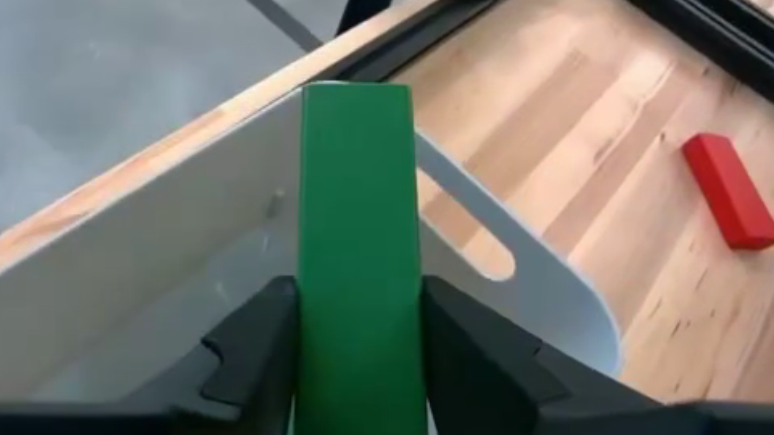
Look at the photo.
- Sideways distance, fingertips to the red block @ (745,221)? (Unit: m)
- 0.242 meters right
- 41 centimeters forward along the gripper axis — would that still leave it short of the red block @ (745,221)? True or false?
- false
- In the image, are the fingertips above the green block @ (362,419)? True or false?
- true
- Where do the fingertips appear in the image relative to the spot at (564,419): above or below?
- above
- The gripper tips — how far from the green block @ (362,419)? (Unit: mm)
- about 26 millimeters
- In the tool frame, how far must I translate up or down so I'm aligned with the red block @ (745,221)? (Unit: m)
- 0.052 meters down
